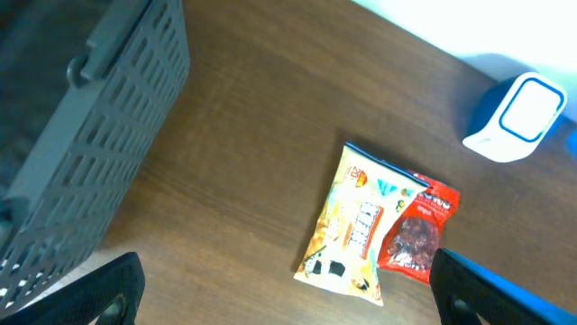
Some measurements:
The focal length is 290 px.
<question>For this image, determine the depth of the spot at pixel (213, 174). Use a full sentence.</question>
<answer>Relative to the camera, the spot at pixel (213, 174) sits at a depth of 45.0 centimetres.</answer>
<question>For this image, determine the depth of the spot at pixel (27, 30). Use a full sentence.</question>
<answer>Relative to the camera, the spot at pixel (27, 30) sits at a depth of 42.0 centimetres.</answer>
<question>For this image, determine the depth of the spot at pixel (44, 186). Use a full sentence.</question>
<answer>Relative to the camera, the spot at pixel (44, 186) sits at a depth of 20.3 centimetres.</answer>
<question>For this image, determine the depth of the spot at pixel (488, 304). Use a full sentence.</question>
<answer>Relative to the camera, the spot at pixel (488, 304) sits at a depth of 7.0 centimetres.</answer>
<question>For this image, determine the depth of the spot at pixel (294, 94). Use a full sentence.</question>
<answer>Relative to the camera, the spot at pixel (294, 94) sits at a depth of 47.8 centimetres.</answer>
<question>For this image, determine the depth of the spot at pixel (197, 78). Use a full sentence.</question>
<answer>Relative to the camera, the spot at pixel (197, 78) sits at a depth of 46.1 centimetres.</answer>
